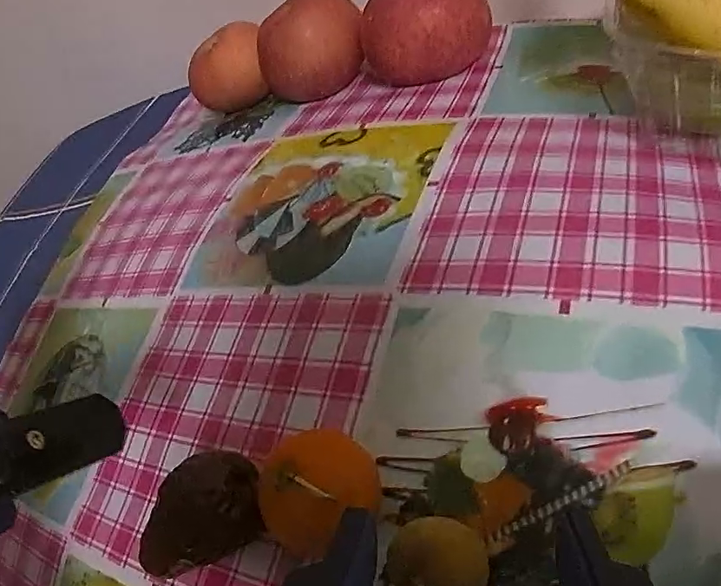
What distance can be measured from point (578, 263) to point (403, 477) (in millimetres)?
93

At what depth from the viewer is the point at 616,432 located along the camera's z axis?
135mm

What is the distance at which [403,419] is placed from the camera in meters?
0.165

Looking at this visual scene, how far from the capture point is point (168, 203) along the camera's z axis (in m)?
0.320

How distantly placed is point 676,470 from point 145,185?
361mm

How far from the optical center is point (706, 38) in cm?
15.2

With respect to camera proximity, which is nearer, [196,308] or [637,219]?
[637,219]

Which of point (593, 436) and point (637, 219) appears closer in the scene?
point (593, 436)

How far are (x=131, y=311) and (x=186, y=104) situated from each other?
0.266m

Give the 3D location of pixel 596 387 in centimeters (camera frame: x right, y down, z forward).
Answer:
(7.0, 2.7, 14.6)

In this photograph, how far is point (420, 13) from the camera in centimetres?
27.1

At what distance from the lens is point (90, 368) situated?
255 millimetres

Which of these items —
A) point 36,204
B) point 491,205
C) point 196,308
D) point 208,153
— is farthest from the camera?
point 36,204

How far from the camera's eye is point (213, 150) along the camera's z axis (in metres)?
0.349

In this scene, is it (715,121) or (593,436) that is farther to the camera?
(715,121)

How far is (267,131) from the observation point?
337mm

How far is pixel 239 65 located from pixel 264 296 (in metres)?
0.213

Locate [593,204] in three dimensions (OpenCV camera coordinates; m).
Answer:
(0.087, -0.037, 0.189)

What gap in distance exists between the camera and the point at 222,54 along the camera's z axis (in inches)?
13.83

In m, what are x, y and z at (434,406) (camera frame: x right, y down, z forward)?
(0.023, 0.036, 0.164)

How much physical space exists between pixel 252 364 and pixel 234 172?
0.491ft

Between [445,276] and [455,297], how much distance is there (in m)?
0.011

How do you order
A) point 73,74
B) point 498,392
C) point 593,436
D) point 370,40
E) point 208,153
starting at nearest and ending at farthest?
point 593,436
point 498,392
point 370,40
point 208,153
point 73,74
